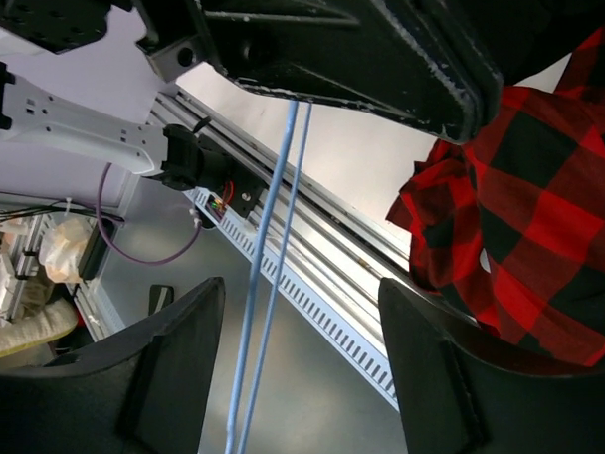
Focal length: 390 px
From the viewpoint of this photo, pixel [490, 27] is 223 millimetres away.
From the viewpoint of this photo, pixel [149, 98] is 843 millimetres away.
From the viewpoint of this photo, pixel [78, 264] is 948 millimetres away.
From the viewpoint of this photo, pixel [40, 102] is 412 millimetres away.
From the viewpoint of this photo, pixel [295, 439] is 538 millimetres away.
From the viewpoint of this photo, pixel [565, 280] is 251 millimetres away.
